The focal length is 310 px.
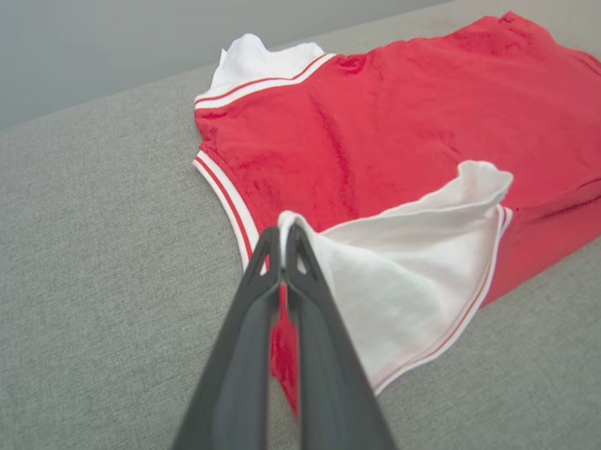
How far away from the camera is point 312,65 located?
12.38 inches

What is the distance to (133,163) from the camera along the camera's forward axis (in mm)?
248

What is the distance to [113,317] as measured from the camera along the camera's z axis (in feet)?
0.608

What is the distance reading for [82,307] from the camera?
7.36 inches

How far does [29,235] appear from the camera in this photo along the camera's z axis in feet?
0.694

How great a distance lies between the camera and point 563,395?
0.620 feet

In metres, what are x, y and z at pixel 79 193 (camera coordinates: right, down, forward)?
(-0.180, -0.026, 0.232)

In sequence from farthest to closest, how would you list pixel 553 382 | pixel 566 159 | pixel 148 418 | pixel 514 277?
pixel 566 159
pixel 514 277
pixel 553 382
pixel 148 418

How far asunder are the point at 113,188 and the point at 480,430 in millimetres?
295

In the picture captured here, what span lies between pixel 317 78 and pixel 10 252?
1.004 ft

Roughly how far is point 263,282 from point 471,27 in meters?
0.420

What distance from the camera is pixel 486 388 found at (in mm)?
186

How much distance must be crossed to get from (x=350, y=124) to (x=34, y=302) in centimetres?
27.8

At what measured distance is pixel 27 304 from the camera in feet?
0.611

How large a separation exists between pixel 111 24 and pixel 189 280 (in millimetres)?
474

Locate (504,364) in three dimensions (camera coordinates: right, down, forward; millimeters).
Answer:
(122, 83, 193)

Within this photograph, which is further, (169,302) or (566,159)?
(566,159)

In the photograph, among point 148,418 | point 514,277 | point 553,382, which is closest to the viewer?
point 148,418

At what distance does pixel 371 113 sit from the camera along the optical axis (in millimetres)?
282

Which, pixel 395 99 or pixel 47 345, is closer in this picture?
pixel 47 345

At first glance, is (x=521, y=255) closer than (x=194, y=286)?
No

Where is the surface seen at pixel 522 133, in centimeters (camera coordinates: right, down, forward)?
(19.4, -8.1, 27.8)

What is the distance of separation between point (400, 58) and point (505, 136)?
13.2cm
